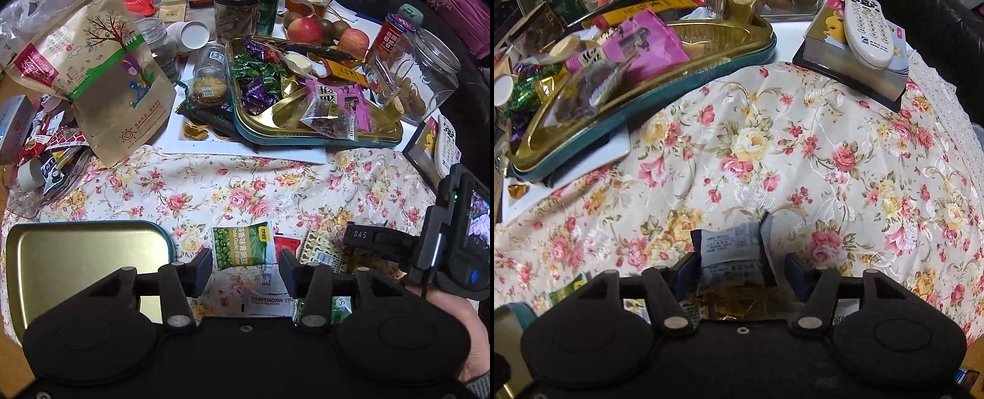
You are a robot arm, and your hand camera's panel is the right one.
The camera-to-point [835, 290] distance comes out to 7.5 centimetres.
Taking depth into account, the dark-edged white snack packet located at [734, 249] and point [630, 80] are 15.1 centimetres apart.
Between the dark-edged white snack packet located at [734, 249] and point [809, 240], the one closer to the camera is the dark-edged white snack packet located at [734, 249].
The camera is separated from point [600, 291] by 6.9 centimetres.
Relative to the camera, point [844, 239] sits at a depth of 16.2 centimetres.
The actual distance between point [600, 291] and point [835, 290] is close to 8.8 centimetres.
